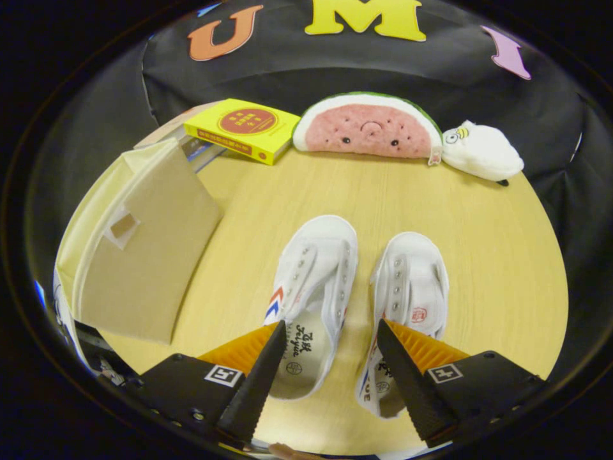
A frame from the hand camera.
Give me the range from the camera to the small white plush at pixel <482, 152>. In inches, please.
approximately 10.1 in
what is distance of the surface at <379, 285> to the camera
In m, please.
approximately 0.191 m
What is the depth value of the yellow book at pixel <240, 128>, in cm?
approximately 38.4 cm
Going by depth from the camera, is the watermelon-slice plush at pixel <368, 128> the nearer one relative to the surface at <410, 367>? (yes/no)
no
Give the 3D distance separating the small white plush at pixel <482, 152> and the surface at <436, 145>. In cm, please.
approximately 10.0 cm
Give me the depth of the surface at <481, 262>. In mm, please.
approximately 209 mm
